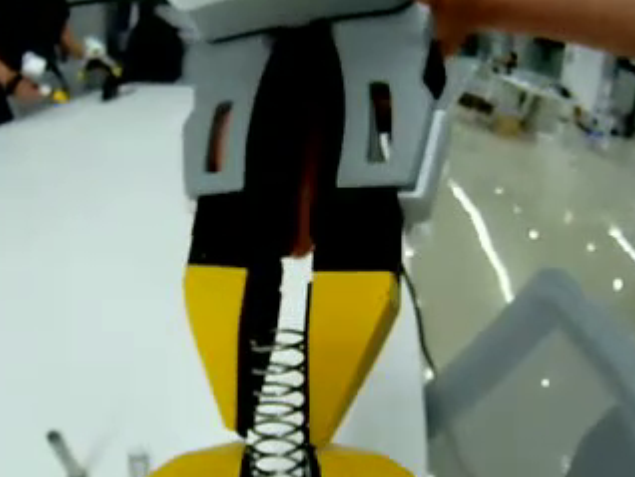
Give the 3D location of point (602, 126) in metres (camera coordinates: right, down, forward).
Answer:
(4.303, -1.654, 5.153)

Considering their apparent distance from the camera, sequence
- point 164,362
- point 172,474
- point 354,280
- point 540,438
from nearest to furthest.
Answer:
1. point 172,474
2. point 354,280
3. point 540,438
4. point 164,362

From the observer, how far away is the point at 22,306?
1.251ft

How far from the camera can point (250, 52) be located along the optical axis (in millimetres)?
129

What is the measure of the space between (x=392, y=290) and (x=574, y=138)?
6704mm

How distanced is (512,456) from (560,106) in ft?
20.557

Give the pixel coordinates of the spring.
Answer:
(278, 414)

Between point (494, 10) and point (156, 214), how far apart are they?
0.540 meters

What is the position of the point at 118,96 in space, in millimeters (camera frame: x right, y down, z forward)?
(-732, -540, 1402)

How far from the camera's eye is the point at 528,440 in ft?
0.889

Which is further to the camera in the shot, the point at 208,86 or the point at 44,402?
the point at 44,402

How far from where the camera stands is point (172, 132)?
0.999m

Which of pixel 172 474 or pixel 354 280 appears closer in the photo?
pixel 172 474

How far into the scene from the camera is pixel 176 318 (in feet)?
1.346

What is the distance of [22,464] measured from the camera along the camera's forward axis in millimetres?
230

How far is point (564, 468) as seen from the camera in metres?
0.233

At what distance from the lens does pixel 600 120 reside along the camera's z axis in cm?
510.1

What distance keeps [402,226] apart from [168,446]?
27.2 centimetres
